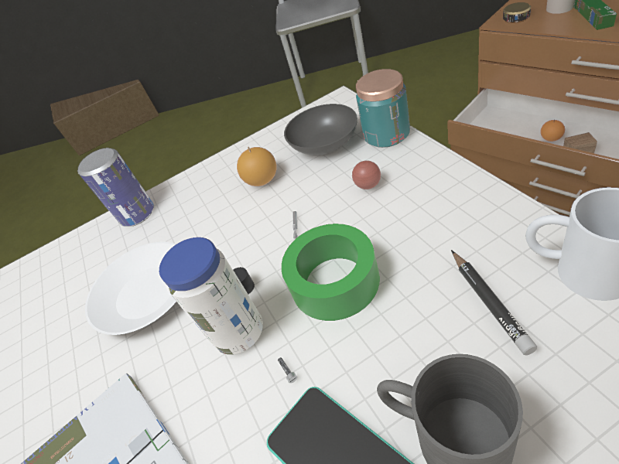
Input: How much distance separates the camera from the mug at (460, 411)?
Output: approximately 41.0 centimeters
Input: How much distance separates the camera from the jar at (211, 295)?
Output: approximately 43.8 centimeters
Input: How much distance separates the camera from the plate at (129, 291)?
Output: approximately 63.3 centimeters
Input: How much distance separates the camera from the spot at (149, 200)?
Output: approximately 75.2 centimeters
